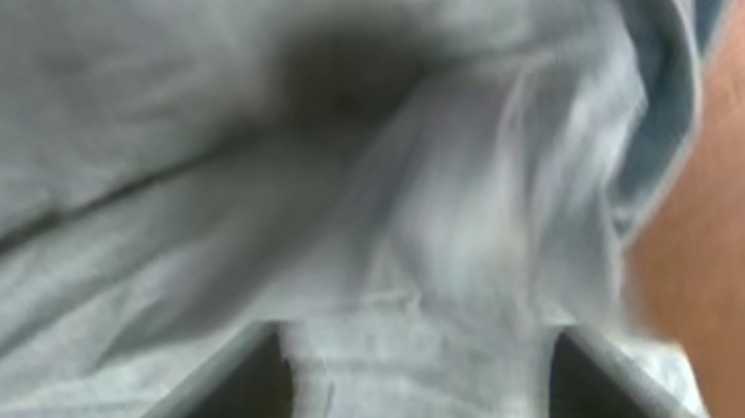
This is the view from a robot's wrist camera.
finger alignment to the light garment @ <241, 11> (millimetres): left by 45 / up by 23
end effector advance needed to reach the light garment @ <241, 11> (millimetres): 94
